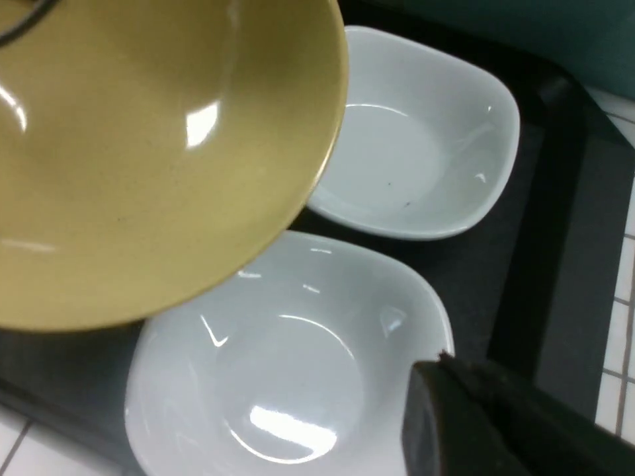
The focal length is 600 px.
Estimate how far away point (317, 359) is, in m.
0.273
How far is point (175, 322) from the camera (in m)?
0.262
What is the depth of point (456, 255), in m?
0.303
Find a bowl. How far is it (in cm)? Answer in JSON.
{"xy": [269, 367], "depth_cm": 27.1}
